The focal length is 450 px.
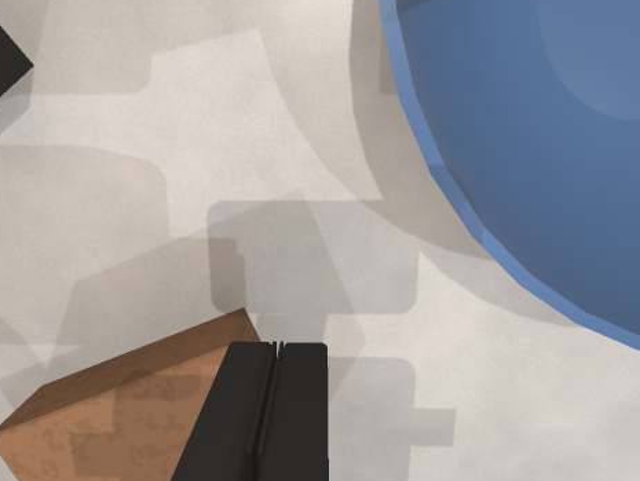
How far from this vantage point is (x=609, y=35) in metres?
0.127

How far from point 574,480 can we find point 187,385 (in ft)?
0.493

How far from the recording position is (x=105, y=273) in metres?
0.151

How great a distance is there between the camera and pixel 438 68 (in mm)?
106

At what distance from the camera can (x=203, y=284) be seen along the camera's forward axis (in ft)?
0.499

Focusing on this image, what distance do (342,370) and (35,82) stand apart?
0.441 feet

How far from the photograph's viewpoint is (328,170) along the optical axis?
14.2 centimetres

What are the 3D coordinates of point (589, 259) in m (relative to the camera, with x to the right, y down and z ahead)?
(0.068, 0.005, 0.114)

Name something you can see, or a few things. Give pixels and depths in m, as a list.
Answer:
- box (117, 422): 0.133 m

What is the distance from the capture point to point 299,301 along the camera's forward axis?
0.502 ft

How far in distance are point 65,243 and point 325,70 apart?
101 mm

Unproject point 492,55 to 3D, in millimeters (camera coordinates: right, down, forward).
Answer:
(47, -50, 124)

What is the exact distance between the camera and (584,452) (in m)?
0.167

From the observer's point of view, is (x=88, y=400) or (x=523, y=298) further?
(x=523, y=298)

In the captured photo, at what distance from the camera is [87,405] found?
13.1 centimetres

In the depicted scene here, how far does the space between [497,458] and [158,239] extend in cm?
14.7

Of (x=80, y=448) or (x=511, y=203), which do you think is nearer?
(x=511, y=203)
